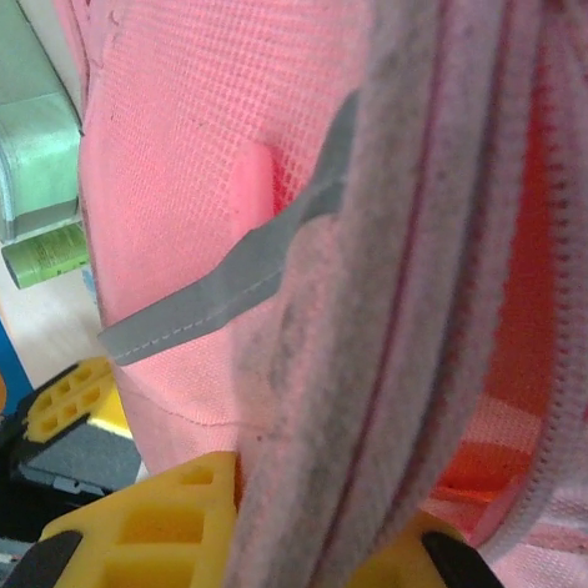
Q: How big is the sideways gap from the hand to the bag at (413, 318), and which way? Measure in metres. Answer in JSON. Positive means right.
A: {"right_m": 0.018}
